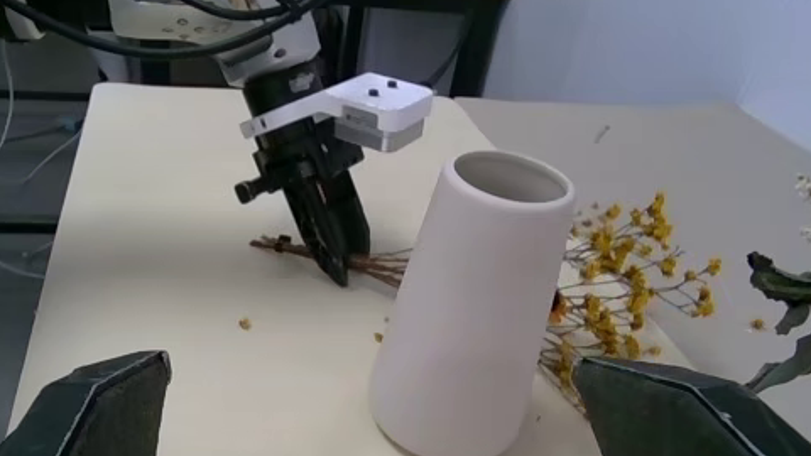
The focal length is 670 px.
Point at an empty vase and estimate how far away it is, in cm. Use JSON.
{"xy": [473, 314], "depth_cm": 28.4}
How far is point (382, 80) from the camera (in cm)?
40.2
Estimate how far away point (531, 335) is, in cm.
30.1
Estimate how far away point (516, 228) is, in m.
0.266
